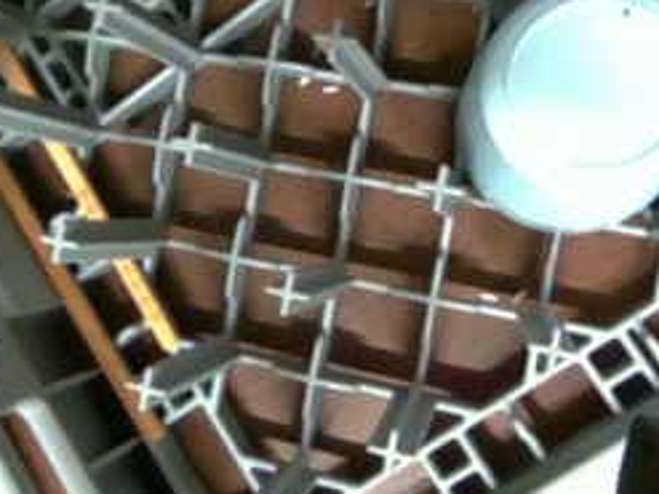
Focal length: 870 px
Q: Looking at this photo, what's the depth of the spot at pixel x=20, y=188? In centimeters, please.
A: I'd say 34.6 cm.
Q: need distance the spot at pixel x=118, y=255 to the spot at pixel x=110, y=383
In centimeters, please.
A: Roughly 6.5 cm in a straight line.
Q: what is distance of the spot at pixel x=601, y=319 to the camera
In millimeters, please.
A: The spot at pixel x=601, y=319 sits about 319 mm away.
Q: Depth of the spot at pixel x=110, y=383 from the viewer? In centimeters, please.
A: Depth: 34.2 cm.
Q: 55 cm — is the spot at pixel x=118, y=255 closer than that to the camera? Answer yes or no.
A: yes
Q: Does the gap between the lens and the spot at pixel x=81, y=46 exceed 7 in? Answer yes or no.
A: yes
